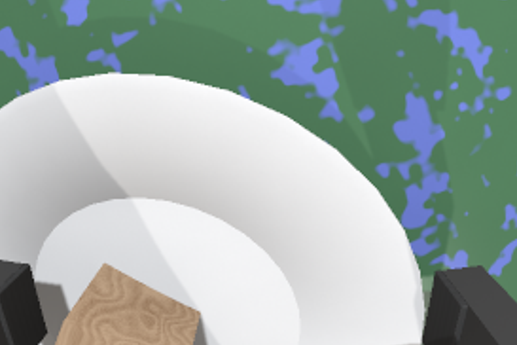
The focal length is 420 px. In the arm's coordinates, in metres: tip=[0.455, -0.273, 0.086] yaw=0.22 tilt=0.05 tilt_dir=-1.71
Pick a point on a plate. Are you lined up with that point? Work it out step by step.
Plate: at (207, 243)
Spot straight below the gripper: (229, 291)
Offset right in the picture ≈ -0.005 m
Offset up in the picture ≈ 0.014 m
Picture right, in the arm's axes = (cos(yaw), sin(yaw)) = (cos(0.22), sin(0.22)) = (0.976, 0.218)
Picture up, in the arm's axes = (-sin(yaw), cos(yaw)) = (-0.218, 0.976)
Move = offset right × picture right + offset up × picture up = -0.005 × (0.976, 0.218) + 0.014 × (-0.218, 0.976) = (-0.008, 0.013) m
Target = tip + move = (0.455, -0.273) + (-0.008, 0.013) = (0.447, -0.260) m
Length of the move = √((-0.008)² + 0.013²) = 0.015 m
Lined up (within 0.02 m)? 0.015 < 0.02, so yes
